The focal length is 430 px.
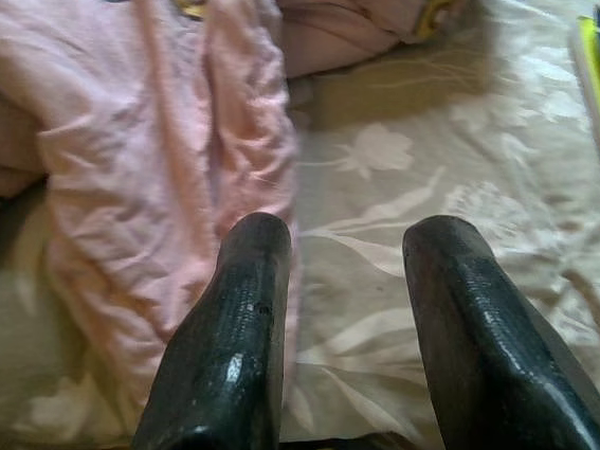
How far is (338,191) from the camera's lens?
29.7 centimetres

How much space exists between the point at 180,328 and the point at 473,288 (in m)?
0.047

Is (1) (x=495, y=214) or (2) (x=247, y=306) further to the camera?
(1) (x=495, y=214)

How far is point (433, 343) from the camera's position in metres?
0.082

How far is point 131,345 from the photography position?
235mm

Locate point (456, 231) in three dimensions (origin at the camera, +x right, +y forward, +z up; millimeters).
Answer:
(33, 89, -1)

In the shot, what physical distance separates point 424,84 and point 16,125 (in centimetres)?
27.8

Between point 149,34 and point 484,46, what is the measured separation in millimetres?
268

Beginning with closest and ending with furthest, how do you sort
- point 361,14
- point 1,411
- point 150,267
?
point 150,267 < point 1,411 < point 361,14

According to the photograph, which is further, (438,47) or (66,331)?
(438,47)

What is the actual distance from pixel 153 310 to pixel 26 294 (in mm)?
91

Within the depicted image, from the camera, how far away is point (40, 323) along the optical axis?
262 millimetres

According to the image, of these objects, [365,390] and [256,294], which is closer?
[256,294]

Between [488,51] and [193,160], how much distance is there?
0.876 ft

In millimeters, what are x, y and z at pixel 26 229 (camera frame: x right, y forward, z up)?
(-170, 270, -3)

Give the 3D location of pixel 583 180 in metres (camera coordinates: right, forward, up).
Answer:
(0.208, 0.303, 0.033)

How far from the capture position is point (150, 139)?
24.7 centimetres

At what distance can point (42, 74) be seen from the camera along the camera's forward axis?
221 mm

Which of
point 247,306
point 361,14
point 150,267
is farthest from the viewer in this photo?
point 361,14

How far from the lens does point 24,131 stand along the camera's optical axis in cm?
24.0

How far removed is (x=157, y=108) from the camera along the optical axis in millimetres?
254

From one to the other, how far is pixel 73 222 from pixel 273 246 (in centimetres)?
18.1

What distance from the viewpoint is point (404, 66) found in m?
0.338
